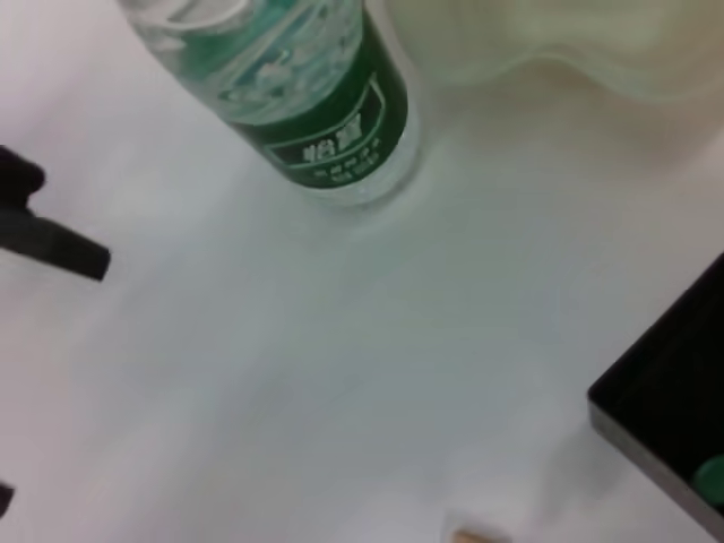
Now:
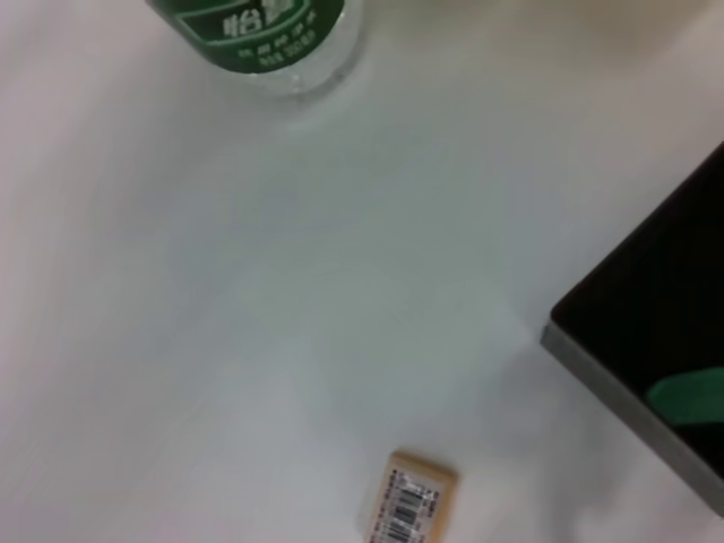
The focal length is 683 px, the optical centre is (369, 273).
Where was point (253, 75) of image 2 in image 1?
[327, 190]
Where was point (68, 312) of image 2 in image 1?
[164, 397]
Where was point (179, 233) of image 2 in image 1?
[261, 326]
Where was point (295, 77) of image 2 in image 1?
[362, 190]
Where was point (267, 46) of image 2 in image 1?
[339, 167]
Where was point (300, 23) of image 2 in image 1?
[366, 147]
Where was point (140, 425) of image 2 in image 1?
[225, 501]
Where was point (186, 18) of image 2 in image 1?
[273, 148]
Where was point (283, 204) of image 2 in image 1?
[352, 298]
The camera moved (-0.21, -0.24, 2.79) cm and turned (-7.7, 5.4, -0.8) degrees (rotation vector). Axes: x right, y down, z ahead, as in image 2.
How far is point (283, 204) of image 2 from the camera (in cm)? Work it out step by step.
Match in image 1: (352, 298)
Lens distortion: small
Corrected for the turn = (352, 298) rotated by (7.7, -5.4, 0.8) degrees = (287, 205)
Shift in x = 287 - 283 = 4 px, too small to triangulate
Depth ~ 24.4 cm
